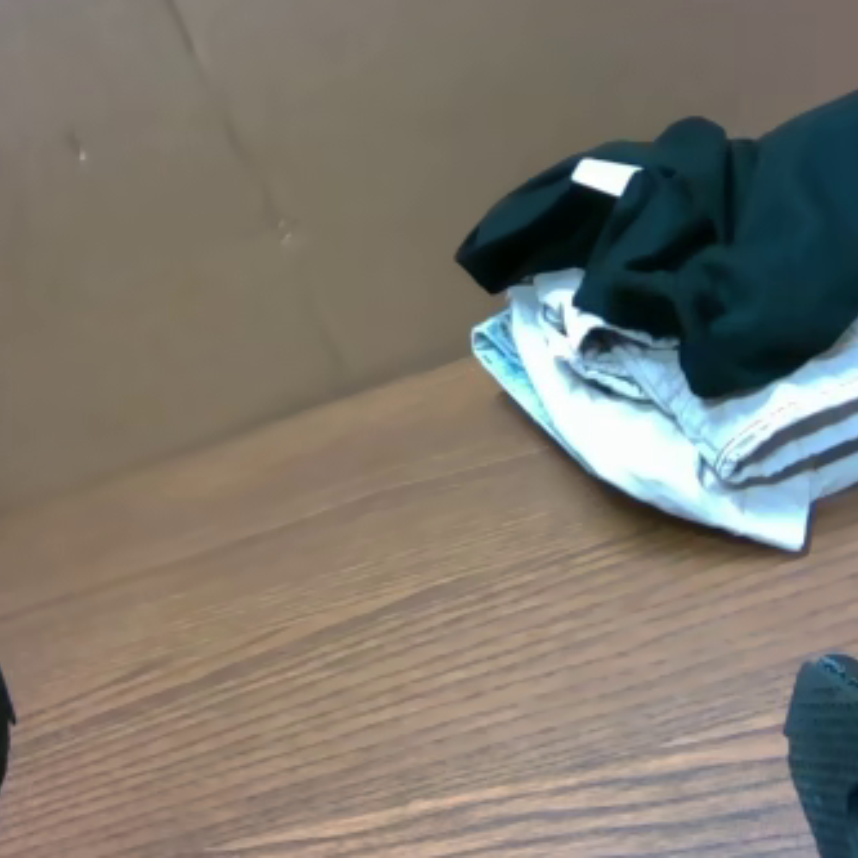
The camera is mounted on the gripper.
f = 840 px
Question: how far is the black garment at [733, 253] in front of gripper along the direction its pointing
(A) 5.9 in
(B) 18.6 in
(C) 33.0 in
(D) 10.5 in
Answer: (D)

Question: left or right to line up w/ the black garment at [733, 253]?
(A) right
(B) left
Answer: (A)

